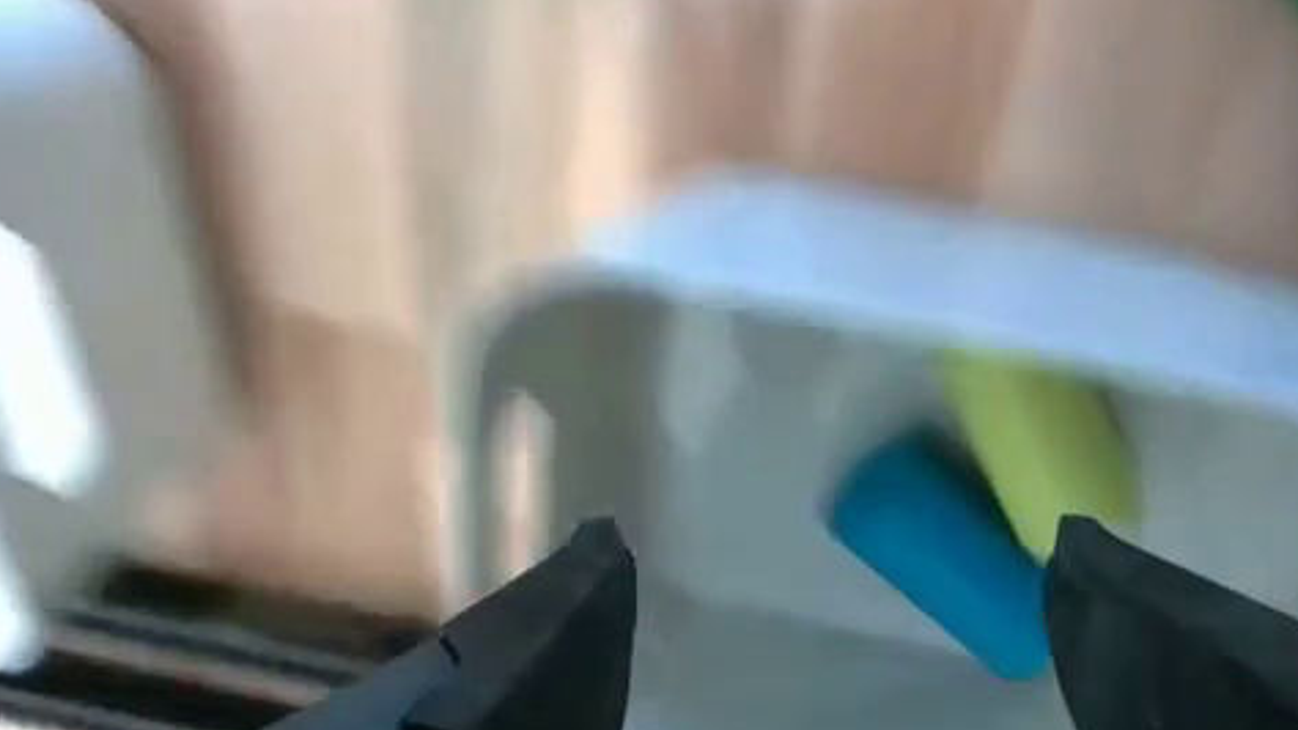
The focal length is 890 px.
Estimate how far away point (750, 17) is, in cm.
18.1
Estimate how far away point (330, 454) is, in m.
0.259
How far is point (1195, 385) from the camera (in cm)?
11.8
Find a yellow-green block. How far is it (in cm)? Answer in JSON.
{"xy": [1044, 437], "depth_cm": 19.2}
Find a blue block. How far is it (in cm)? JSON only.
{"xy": [934, 547], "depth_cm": 21.1}
